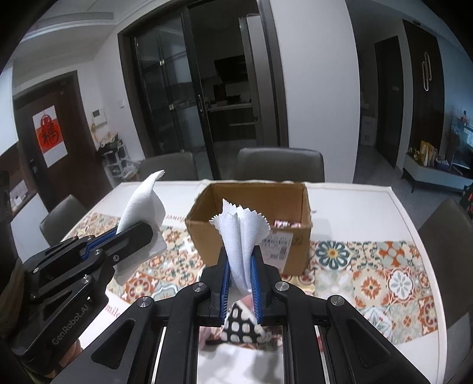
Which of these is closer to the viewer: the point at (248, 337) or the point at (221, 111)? The point at (248, 337).
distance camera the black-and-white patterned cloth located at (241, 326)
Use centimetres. About 25.1 cm.
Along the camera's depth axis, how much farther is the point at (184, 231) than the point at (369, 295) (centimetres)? About 26.3 cm.
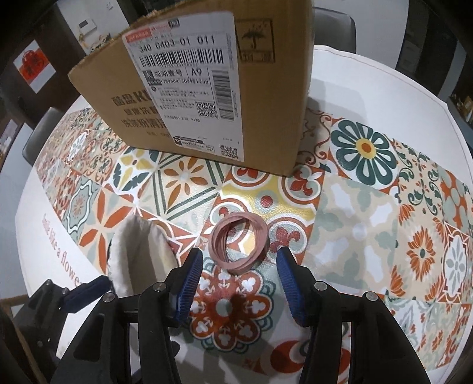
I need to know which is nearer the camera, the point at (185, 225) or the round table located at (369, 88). The point at (185, 225).
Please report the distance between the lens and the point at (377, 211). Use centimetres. About 13.7 cm.
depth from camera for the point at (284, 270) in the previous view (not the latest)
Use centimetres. About 35.3 cm.
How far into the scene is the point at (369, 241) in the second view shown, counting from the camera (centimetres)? About 12.9 cm.
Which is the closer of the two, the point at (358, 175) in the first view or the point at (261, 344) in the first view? The point at (261, 344) in the first view.
